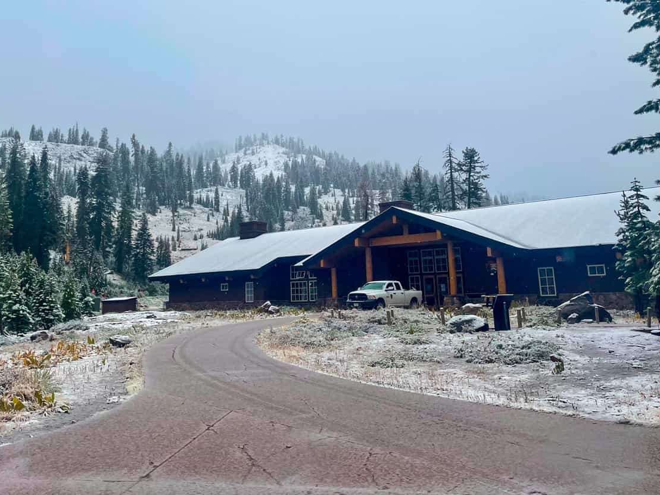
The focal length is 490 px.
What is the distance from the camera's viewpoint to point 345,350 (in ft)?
44.8

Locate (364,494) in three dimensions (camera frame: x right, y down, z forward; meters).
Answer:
(0.30, 2.15, 4.28)

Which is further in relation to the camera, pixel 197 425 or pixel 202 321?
pixel 202 321

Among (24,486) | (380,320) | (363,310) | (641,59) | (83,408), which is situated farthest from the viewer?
(363,310)

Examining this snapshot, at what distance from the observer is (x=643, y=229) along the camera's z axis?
15607mm

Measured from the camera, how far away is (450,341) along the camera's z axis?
45.4ft

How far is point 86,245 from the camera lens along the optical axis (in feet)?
239

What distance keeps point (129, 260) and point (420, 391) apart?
74.8 m

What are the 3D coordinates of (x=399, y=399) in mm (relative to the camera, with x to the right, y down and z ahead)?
(1106, 2420, 7822)

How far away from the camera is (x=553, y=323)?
17169mm

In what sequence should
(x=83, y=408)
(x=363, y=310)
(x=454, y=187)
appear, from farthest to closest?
(x=454, y=187) > (x=363, y=310) > (x=83, y=408)

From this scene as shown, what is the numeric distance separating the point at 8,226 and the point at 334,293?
181 feet

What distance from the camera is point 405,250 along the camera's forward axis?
101ft

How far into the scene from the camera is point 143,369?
11.4m

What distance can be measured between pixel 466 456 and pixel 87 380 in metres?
8.14

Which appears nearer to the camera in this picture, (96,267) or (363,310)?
(363,310)

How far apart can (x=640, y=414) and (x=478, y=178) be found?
191 ft

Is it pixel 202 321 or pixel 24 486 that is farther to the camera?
pixel 202 321

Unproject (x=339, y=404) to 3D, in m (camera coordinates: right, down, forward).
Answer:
(0.15, 2.42, 7.55)

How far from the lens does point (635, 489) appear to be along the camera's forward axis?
428cm

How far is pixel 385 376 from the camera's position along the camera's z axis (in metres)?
9.90

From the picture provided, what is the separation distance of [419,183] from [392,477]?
60630mm

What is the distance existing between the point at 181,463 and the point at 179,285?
1376 inches
